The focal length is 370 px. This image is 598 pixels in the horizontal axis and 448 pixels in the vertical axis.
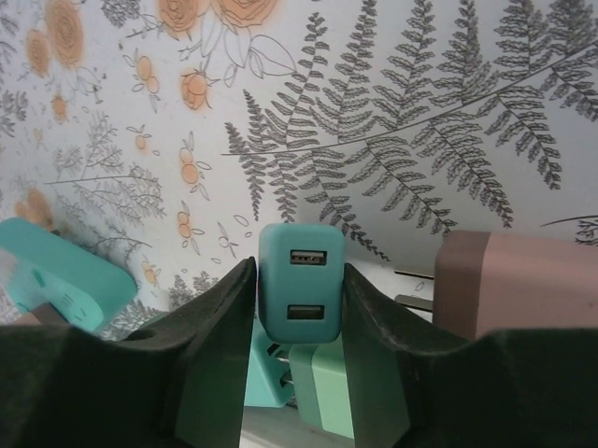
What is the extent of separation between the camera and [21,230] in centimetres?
27.1

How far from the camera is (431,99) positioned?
12.4cm

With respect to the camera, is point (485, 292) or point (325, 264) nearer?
point (485, 292)

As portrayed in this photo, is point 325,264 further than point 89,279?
No

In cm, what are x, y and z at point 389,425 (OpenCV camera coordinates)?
(1.7, 3.9, 7.0)

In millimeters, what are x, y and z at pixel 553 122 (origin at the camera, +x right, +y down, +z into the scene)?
(75, -30, 107)

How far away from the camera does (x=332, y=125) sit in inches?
5.78

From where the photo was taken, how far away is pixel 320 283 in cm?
13.0

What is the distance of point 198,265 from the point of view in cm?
22.2

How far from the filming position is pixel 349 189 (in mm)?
151

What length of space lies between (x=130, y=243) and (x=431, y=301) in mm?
206

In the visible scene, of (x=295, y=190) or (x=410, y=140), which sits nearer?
(x=410, y=140)

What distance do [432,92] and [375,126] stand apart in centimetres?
2.3

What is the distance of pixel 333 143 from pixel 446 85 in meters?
0.047

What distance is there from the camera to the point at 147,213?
0.772ft

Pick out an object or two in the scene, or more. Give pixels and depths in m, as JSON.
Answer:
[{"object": "teal plug", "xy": [299, 285], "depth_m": 0.130}]

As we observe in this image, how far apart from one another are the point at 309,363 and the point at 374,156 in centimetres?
9.0

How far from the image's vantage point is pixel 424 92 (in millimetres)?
124
